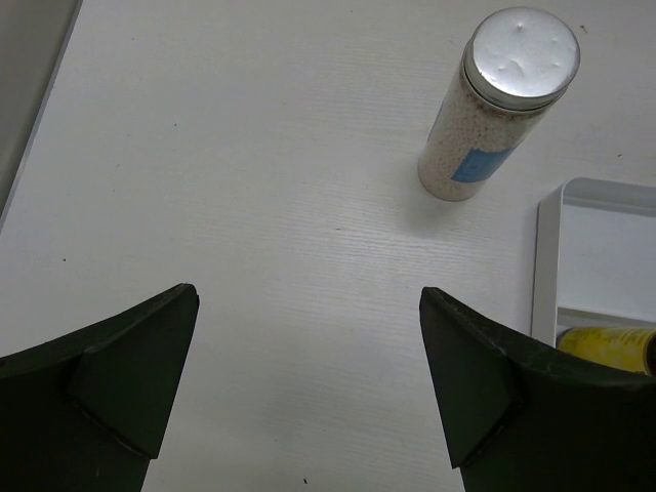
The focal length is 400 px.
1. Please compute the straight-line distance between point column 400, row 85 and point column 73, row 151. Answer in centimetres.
About 31.6cm.
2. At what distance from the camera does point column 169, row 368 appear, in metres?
About 0.127m.
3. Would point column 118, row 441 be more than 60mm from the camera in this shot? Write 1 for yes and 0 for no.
1
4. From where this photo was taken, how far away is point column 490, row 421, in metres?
About 0.086m.
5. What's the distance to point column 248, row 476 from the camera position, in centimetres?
About 30.5cm.
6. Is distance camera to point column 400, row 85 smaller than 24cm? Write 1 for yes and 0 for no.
0
